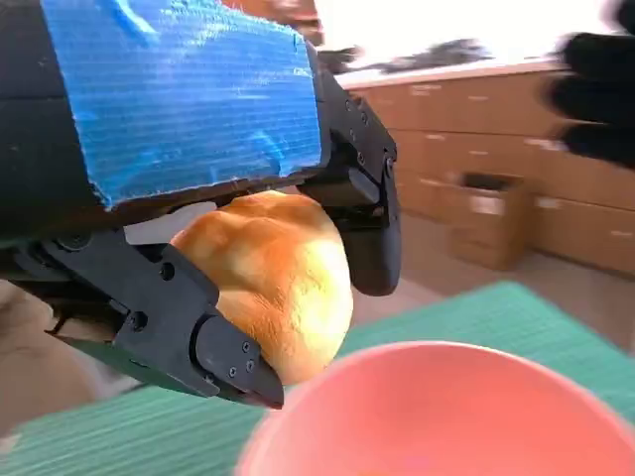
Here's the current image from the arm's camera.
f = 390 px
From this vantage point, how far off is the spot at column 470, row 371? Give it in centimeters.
about 26.0 centimeters
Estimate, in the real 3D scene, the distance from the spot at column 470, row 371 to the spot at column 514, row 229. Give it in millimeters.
about 1674 millimeters
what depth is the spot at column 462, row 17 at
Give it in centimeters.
about 206.1 centimeters
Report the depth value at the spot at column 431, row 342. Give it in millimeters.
about 267 millimeters
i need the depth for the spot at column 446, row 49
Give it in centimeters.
about 217.1 centimeters
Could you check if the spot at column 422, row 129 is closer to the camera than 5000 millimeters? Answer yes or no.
yes
